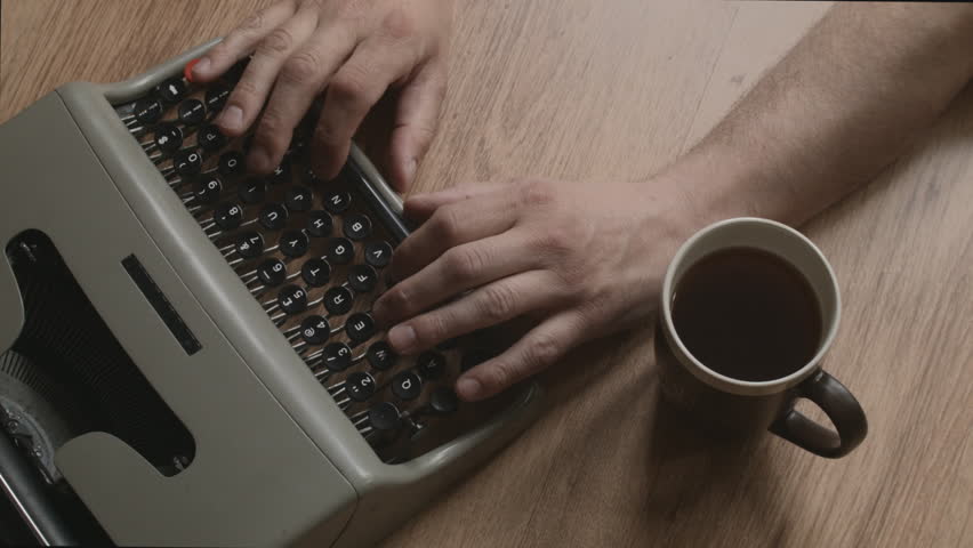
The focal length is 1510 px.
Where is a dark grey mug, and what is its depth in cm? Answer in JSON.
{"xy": [768, 394], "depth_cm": 69.1}
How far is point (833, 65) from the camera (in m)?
0.79
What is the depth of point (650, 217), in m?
0.80
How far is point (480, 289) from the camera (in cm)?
76.2
